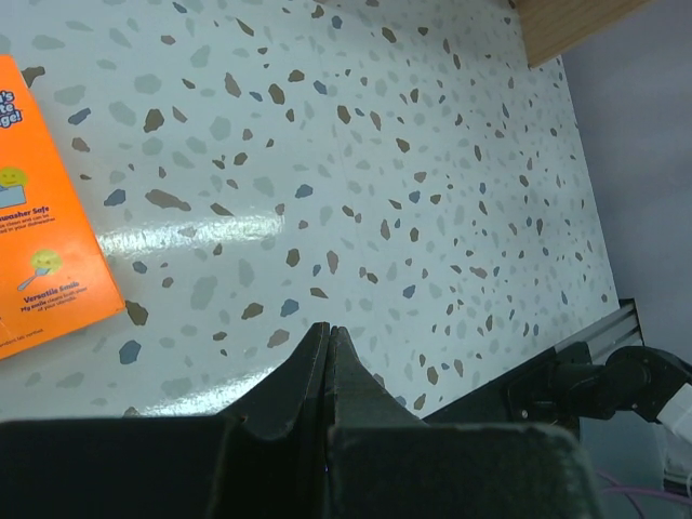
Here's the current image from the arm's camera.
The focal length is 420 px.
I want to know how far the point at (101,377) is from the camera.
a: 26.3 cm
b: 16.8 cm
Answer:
a
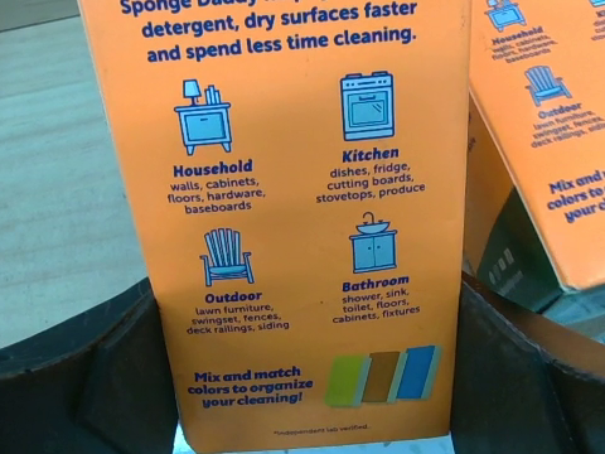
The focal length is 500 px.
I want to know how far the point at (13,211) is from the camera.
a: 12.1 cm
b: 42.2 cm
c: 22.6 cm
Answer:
c
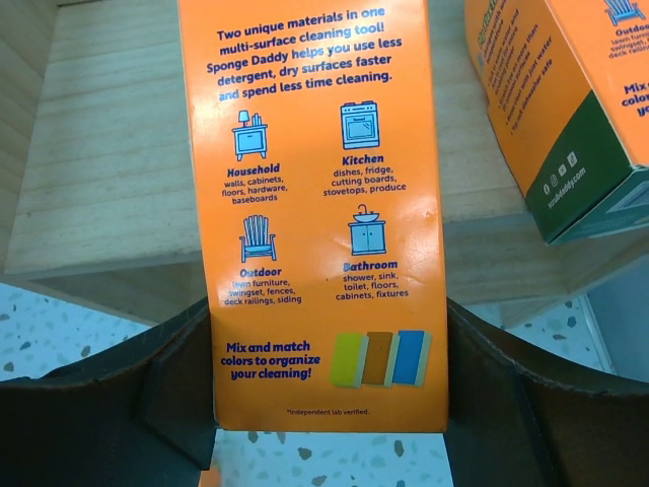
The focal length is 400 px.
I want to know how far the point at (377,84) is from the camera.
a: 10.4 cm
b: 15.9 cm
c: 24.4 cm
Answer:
a
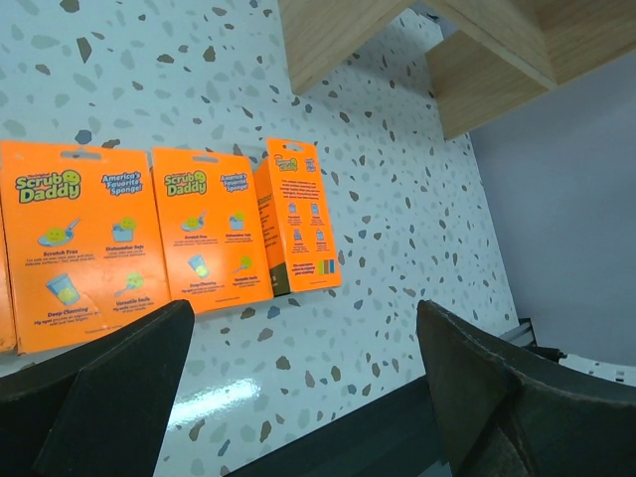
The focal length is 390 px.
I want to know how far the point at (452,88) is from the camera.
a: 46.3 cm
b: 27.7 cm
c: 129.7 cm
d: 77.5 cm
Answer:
d
